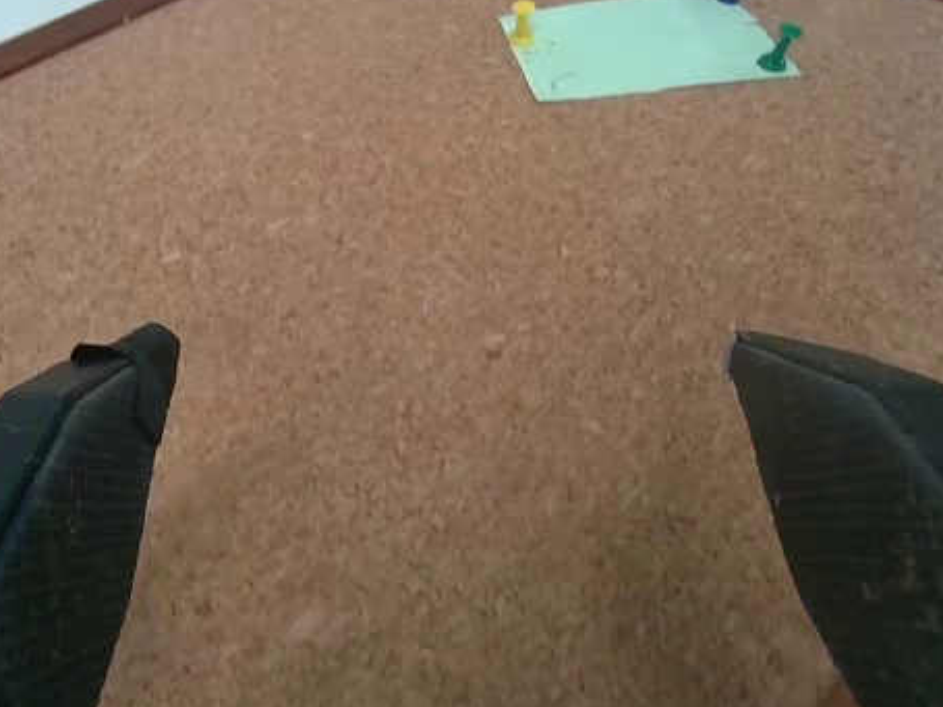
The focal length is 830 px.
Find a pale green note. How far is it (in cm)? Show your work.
Position in the image: (645, 44)
Edges: (517, 57), (763, 31)
Size in the image = √((763 − 517)² + (57 − 31)²) = 247 px
Actual size ≈ 7.3 cm
Depth = focal length × actual size ÷ size in the image = 830 × 7.3 ÷ 247 = 24.5 cm
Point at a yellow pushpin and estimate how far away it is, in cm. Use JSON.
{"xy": [521, 9], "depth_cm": 23.8}
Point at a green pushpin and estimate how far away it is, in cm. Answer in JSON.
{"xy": [774, 61], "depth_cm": 22.4}
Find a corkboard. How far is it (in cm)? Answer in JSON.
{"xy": [461, 538], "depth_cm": 13.6}
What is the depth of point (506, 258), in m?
0.181
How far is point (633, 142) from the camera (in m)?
0.207
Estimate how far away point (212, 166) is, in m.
0.211
